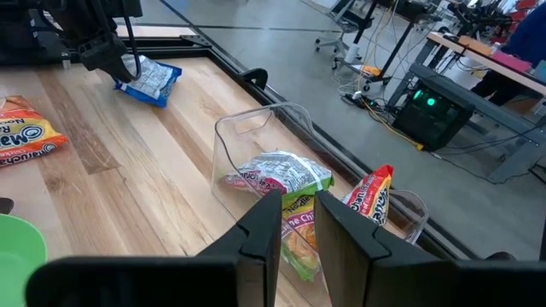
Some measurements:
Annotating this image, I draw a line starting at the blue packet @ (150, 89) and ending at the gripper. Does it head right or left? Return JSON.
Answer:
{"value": "right"}
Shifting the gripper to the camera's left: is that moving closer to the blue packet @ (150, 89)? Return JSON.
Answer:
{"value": "yes"}
